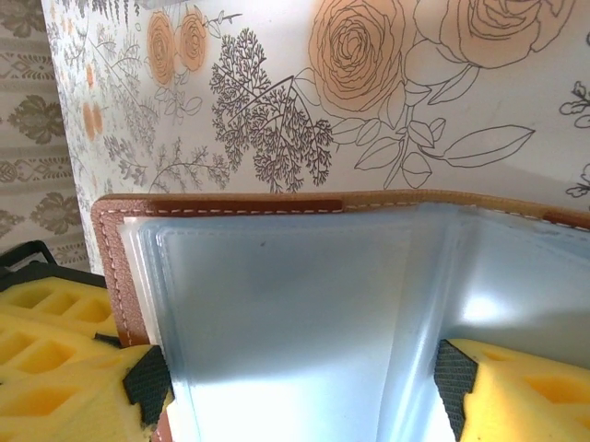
Is point x=36, y=305 located more distant from the camera compared to the grey-blue inner pockets seen at x=277, y=313?
1: Yes
2: No
Answer: 1: Yes
Is point x=297, y=39 located more distant from the camera compared to point x=345, y=211?
1: No
2: Yes
Answer: 2: Yes
Looking at this photo, what's the depth of point x=452, y=290?
1: 12.6 centimeters
2: 8.6 centimeters
Answer: 2: 8.6 centimeters
Give the depth of point x=271, y=226 relative to the camera.
1: 16.3 centimeters
2: 7.7 centimeters
Answer: 2: 7.7 centimeters
is point x=383, y=352 further away than 19 centimeters from cam
1: Yes
2: No
Answer: 2: No
At what distance from the camera does point x=187, y=381 appear?
1: 4.7 centimeters
2: 19.9 centimeters
3: 40.8 centimeters
4: 9.7 centimeters
Answer: 4: 9.7 centimeters
